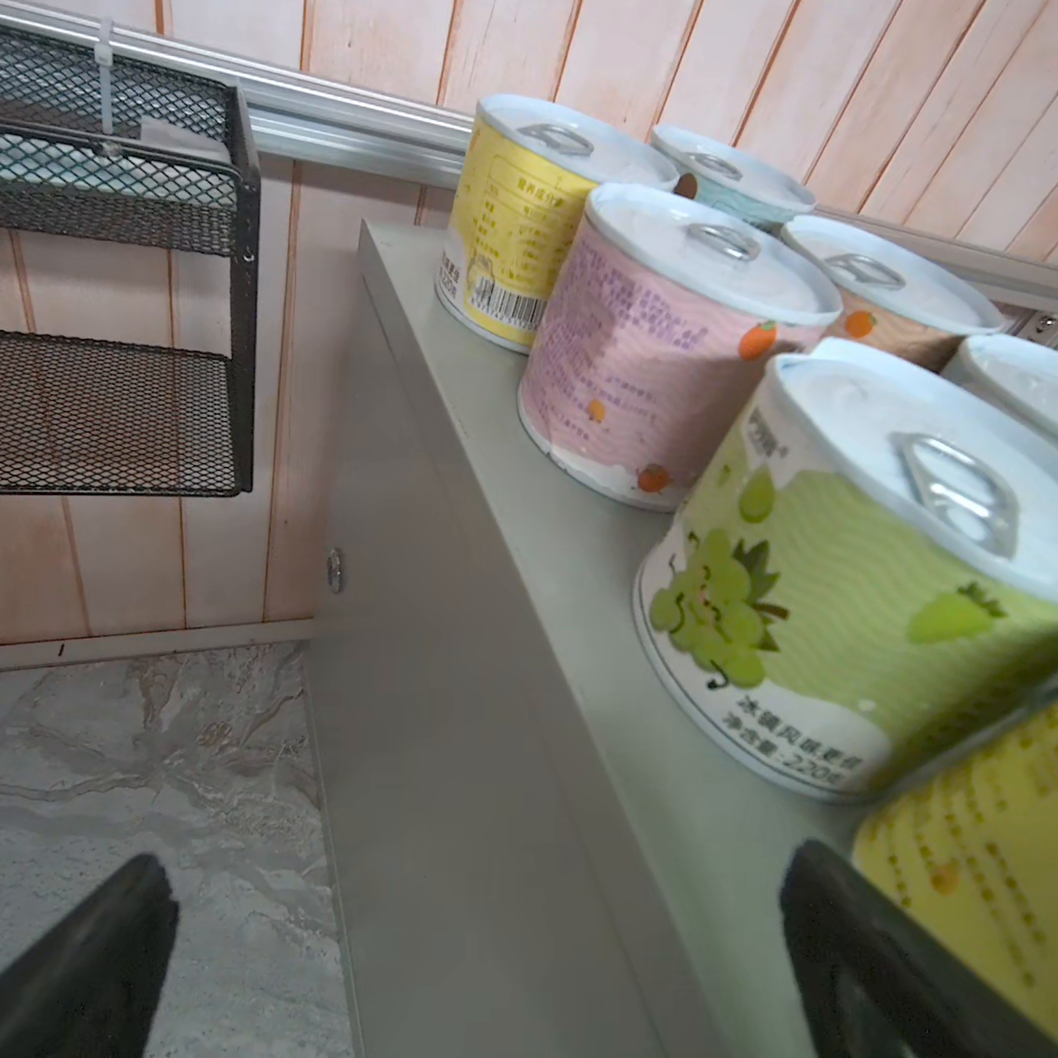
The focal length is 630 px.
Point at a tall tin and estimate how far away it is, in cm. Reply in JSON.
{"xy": [888, 563], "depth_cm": 10.2}
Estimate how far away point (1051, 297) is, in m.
0.57
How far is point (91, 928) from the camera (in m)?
0.08
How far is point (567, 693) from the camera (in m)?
0.14
